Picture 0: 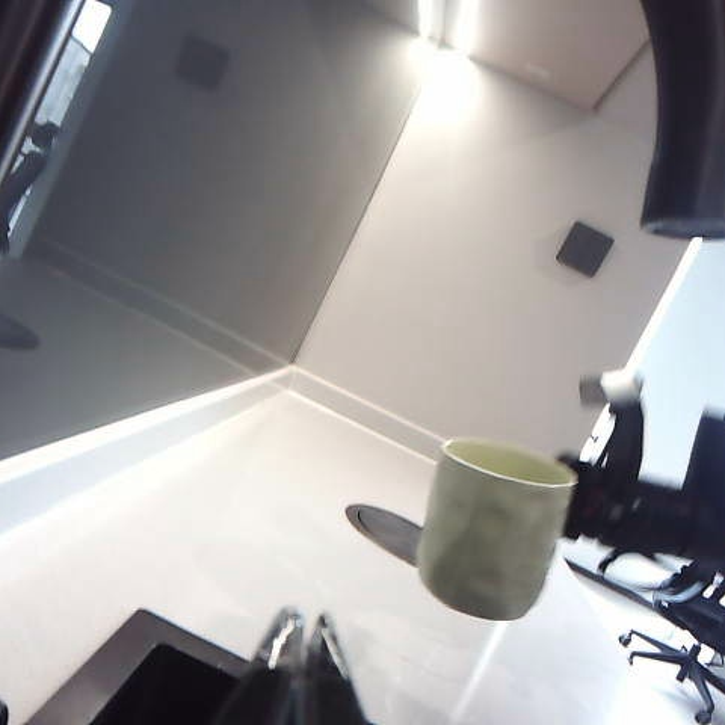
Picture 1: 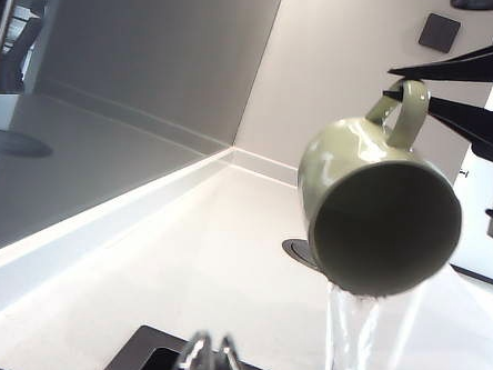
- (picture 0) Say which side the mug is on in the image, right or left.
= right
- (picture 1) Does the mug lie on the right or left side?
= right
